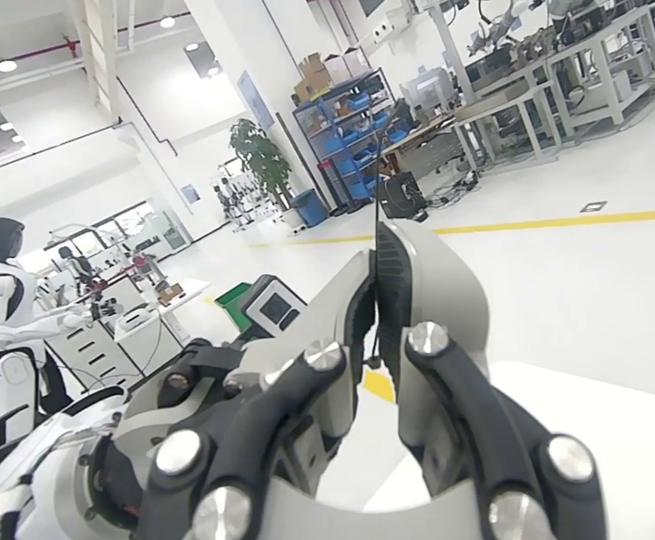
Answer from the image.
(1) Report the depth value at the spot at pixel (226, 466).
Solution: 0.2 feet
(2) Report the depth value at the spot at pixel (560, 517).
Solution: 0.2 feet
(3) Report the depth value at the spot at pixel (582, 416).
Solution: 1.3 feet
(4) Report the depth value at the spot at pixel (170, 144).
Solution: 23.3 feet
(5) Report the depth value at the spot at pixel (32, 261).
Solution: 20.2 feet
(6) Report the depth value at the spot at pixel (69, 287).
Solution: 19.3 feet
